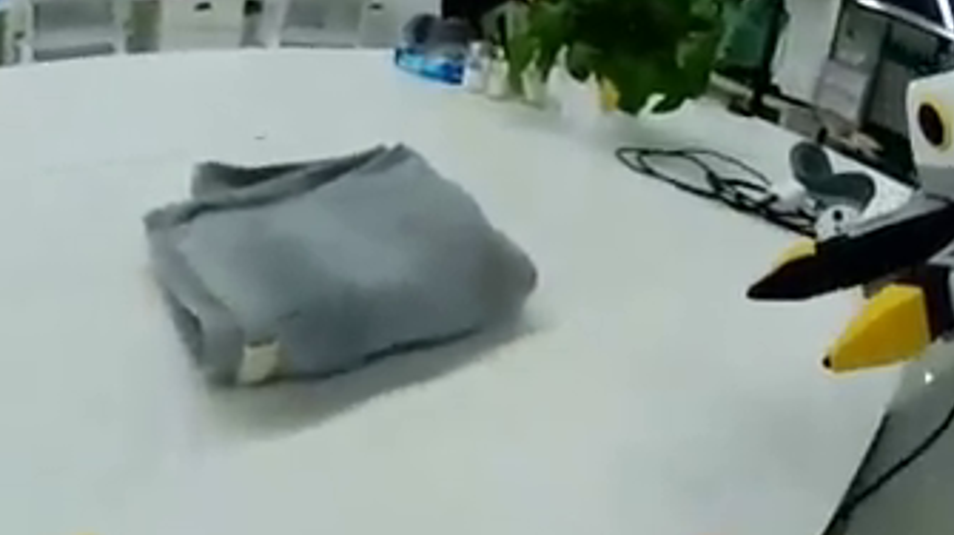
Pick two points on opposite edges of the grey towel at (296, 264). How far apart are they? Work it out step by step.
Physical span ~ 19.4 cm
Endpoints: (161, 281), (509, 240)
Apparent span = sqrt((509 - 161)**2 + (281 - 240)**2) = 350 px
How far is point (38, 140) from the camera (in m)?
0.518
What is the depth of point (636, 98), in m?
0.790
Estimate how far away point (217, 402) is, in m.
0.260
